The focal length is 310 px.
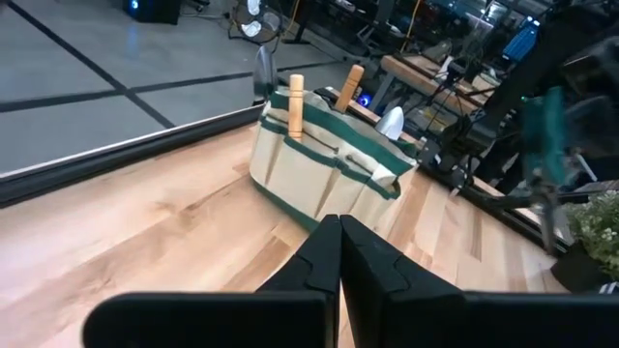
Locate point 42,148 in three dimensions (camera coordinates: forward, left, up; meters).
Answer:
(1.537, 1.340, 0.146)

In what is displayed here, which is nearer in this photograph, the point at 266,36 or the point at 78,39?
the point at 78,39

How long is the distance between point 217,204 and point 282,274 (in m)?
0.38

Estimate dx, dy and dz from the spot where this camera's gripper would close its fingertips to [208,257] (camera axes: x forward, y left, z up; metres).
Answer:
(0.245, 0.127, -0.072)

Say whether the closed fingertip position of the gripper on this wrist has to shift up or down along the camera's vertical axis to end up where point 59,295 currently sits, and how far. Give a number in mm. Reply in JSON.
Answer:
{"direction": "down", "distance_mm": 83}

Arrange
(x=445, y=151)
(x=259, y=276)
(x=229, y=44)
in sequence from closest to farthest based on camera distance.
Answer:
(x=259, y=276) < (x=445, y=151) < (x=229, y=44)

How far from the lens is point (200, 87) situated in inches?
104.58

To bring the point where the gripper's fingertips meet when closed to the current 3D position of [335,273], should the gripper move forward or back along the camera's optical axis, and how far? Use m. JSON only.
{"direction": "back", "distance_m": 0.044}

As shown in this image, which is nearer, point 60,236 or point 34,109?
point 60,236

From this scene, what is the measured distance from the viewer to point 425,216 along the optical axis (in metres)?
0.62

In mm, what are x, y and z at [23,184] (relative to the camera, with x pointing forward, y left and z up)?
(314, 292, -7)

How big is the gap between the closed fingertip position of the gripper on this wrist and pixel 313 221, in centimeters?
32.6

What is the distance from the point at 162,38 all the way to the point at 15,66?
1457 mm

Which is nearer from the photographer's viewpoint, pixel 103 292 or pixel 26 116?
pixel 103 292

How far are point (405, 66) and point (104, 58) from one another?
90.01 inches

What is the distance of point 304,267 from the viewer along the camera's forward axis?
0.223 ft

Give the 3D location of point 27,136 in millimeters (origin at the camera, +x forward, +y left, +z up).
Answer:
(1559, 1432, 206)

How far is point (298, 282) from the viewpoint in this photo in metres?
0.06

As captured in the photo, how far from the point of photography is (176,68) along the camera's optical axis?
9.136 feet

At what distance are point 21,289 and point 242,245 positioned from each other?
0.662 feet

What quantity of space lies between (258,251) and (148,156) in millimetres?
207

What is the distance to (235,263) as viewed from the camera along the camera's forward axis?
1.189ft

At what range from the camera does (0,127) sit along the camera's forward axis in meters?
1.54

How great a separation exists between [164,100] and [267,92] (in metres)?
2.16

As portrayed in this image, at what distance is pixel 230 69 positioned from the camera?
326.6 cm

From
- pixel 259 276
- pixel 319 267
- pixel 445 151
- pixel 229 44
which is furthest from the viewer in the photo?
pixel 229 44

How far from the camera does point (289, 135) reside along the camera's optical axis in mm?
413
